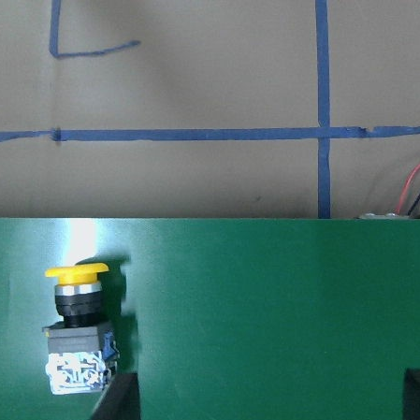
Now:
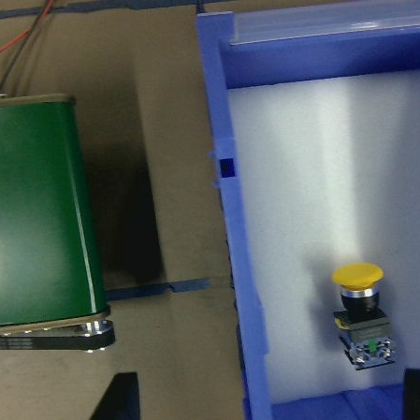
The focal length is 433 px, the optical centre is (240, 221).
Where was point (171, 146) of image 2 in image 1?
out of view
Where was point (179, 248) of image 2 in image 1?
out of view
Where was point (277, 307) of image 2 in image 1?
out of view
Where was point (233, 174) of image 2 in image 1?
out of view
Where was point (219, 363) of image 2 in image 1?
out of view
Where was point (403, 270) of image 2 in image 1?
out of view
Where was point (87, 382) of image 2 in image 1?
out of view
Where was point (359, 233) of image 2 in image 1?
out of view
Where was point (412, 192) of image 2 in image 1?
out of view
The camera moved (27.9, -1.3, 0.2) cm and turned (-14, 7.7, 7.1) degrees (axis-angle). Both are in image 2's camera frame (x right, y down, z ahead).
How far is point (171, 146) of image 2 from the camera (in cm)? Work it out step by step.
Match in image 1: out of view, so can't triangulate
Depth ≈ 36.8 cm
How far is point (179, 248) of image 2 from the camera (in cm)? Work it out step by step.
Match in image 1: out of view, so can't triangulate
Depth ≈ 38.0 cm
